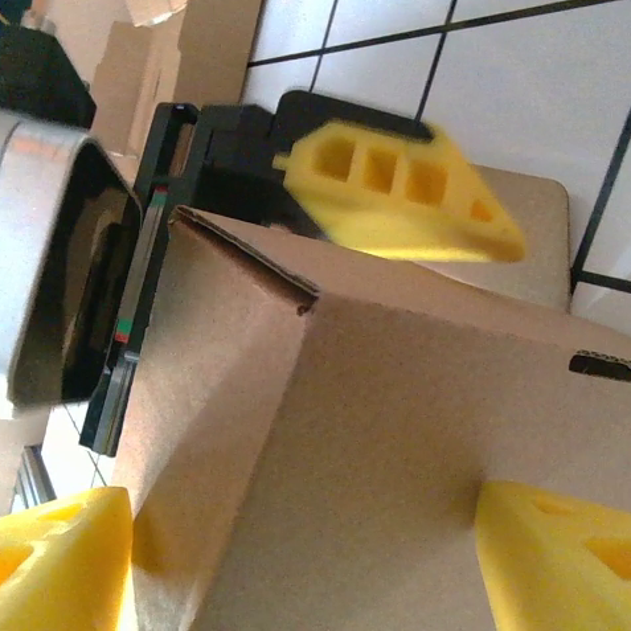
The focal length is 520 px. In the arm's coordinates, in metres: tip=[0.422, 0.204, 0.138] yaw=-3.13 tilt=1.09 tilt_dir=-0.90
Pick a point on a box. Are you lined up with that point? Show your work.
Box: at (332, 396)
Where the gripper would land if lowered straight down: (599, 496)
Gap right in the image ≈ 0.026 m (measured parallel to the ground, though from here the point appears left of the landing spot)
Gap up in the image ≈ 0.016 m
Image right, in the arm's axes = (cos(yaw), sin(yaw)) = (cos(-3.13), sin(-3.13)) = (-1.000, -0.012)
Image up, in the arm's axes = (-sin(yaw), cos(yaw)) = (0.012, -1.000)
Move = gap right * image right + gap up * image up = 0.026 * (-1.000, -0.012) + 0.016 * (0.012, -1.000) = (-0.026, -0.016) m
Goal = tip + move = (0.422, 0.204) + (-0.026, -0.016) = (0.396, 0.188) m
Length of the move = sqrt((-0.026)^2 + (-0.016)^2) = 0.031 m
Lined up (within 0.02 m)? 0.031 >= 0.02, so no
